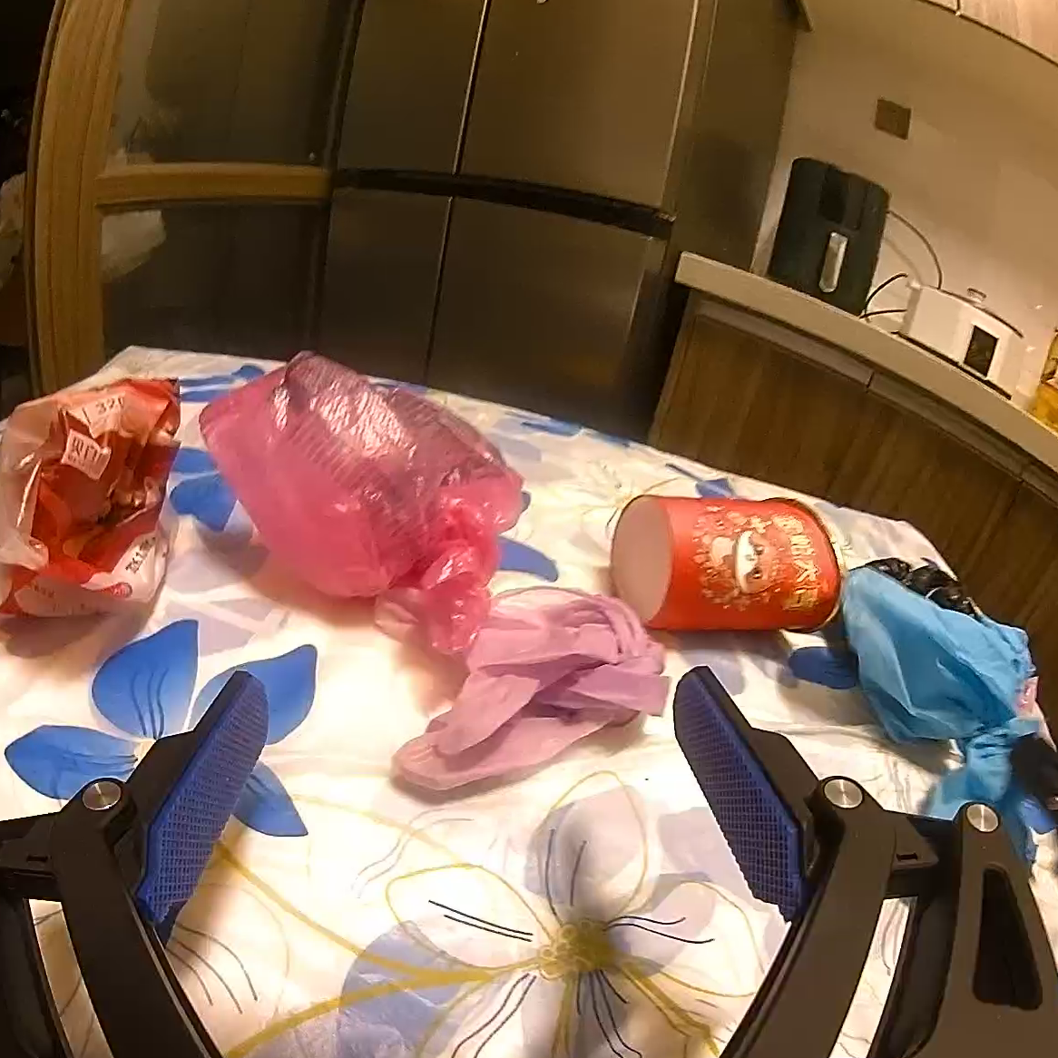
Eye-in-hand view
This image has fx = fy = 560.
Please determine how far apart the red plastic bag at x=364, y=485 and the fridge at x=561, y=117 are. [m] Number only. 0.777
Which would the camera see as farther away: the gold-lined red cup or the fridge? fridge
Please tell me the depth of the red plastic bag at x=364, y=485 as seen from the camera. [m] Number only. 0.176
How far should the jaws open to grab the red plastic bag at x=364, y=485 in m? Number only. 0.077
